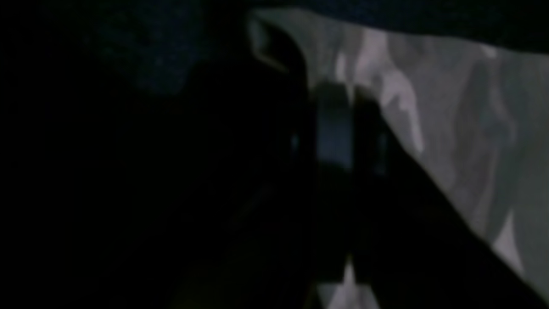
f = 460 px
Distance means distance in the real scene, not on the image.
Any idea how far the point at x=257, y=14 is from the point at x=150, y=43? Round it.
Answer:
My estimate is 0.03 meters.
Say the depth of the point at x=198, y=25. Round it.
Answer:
Maybe 0.12 meters.
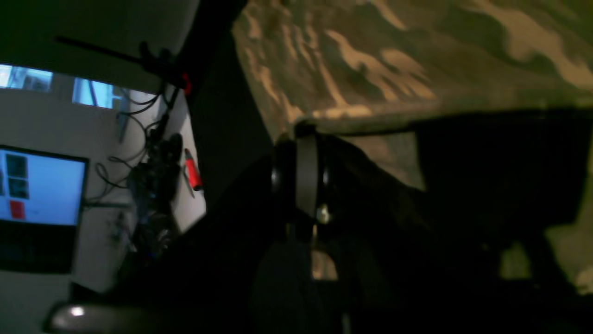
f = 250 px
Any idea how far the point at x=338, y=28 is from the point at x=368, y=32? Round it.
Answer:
My estimate is 0.03 meters.
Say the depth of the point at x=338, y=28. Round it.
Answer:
Maybe 0.22 meters.
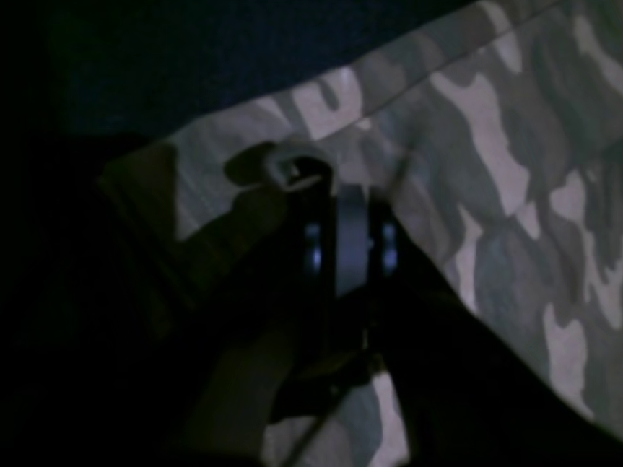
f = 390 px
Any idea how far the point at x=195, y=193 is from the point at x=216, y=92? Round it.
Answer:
My estimate is 0.04 meters.
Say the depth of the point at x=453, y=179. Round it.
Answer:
Maybe 0.14 meters.
